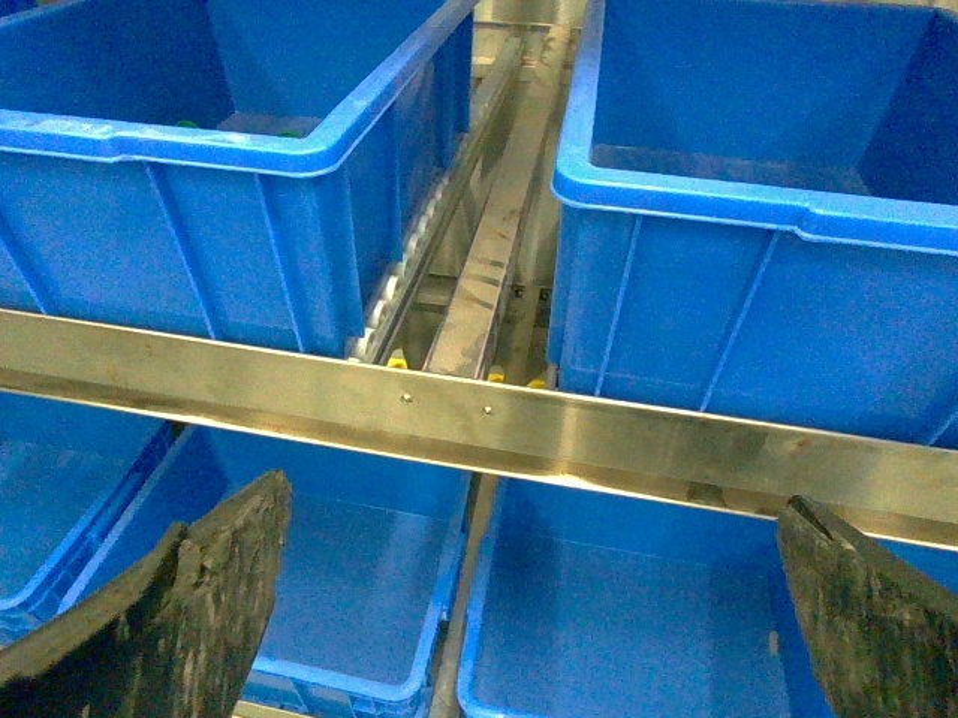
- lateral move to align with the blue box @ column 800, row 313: right: 16 centimetres
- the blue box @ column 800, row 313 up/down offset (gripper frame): down: 7 centimetres
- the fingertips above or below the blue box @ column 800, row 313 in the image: below
